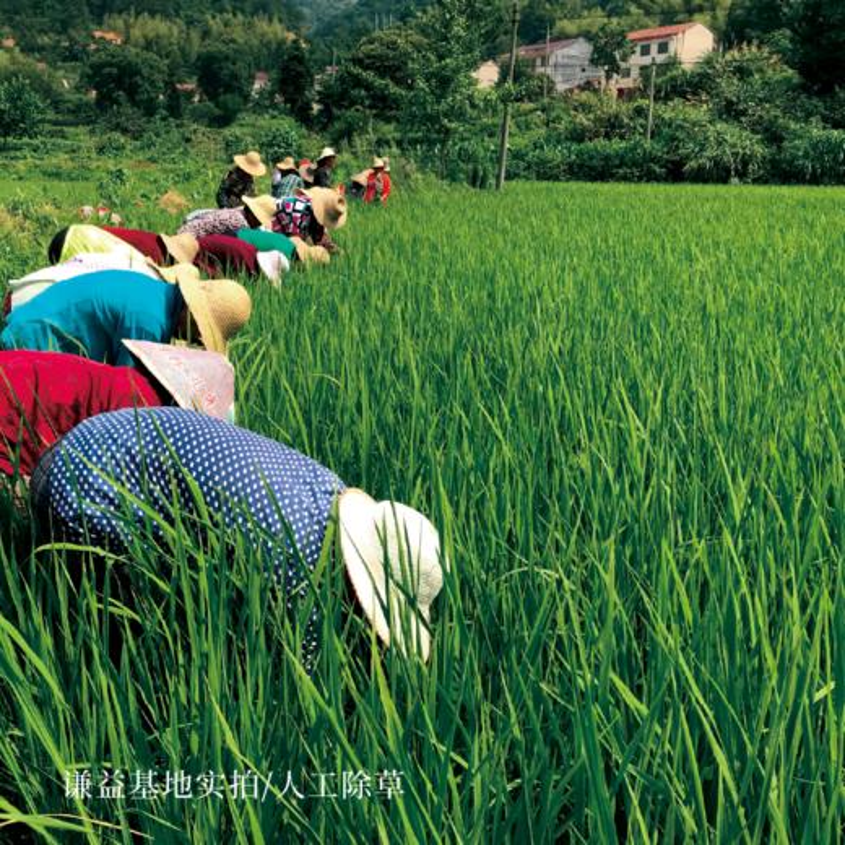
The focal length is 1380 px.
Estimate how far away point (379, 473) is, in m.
3.647
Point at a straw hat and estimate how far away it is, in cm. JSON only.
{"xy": [392, 567], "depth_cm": 290.9}
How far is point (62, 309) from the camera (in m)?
4.468
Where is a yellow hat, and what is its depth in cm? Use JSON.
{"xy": [216, 309], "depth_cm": 452.6}
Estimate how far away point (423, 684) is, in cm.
257.9
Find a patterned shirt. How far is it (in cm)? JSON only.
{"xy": [220, 476], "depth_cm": 307.7}
